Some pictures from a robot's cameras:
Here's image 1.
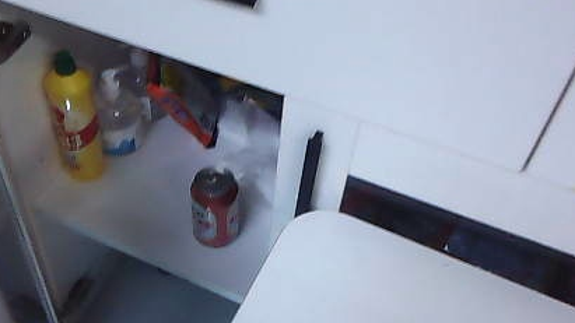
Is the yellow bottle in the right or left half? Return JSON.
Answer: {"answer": "left"}
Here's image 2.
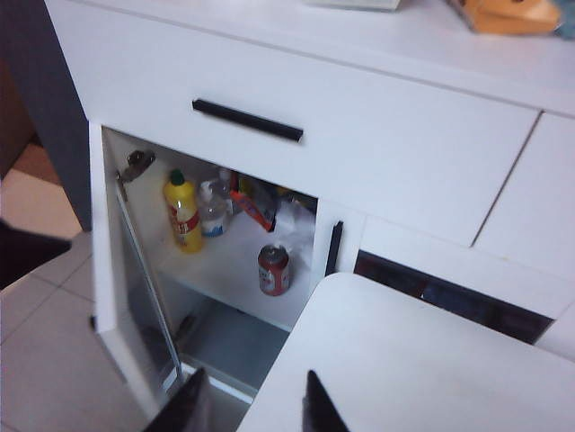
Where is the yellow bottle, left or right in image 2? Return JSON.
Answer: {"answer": "left"}
